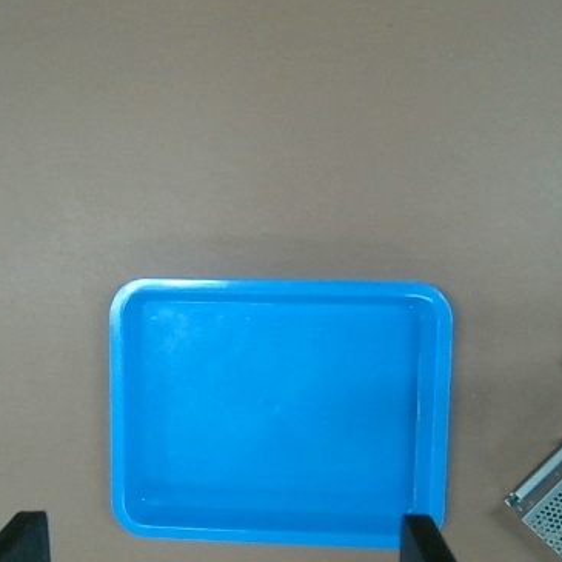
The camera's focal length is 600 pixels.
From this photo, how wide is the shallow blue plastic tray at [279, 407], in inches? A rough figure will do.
13 in.
